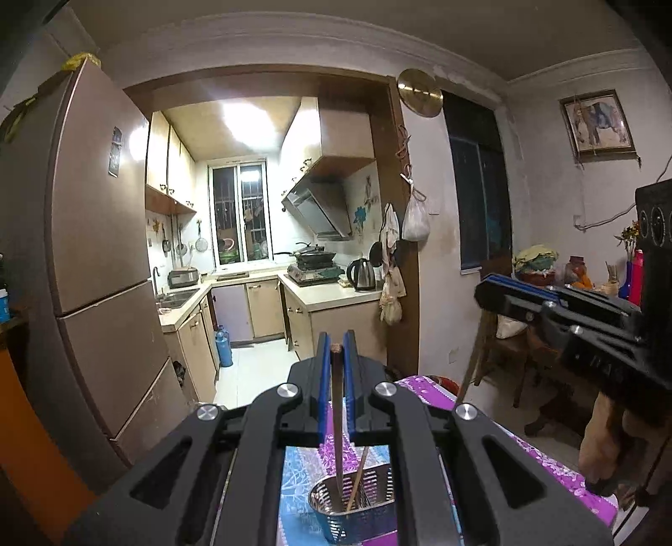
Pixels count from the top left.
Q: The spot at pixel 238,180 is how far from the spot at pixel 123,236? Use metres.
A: 2.747 m.
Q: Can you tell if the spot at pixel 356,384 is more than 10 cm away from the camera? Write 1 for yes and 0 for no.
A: 0
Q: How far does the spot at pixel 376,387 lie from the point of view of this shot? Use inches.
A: 3.1 in.
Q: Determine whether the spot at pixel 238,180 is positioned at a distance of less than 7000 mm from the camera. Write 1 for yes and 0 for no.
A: 1
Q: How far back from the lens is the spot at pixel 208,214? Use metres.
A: 2.909 m.
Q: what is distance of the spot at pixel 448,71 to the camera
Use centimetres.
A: 132.6 cm.
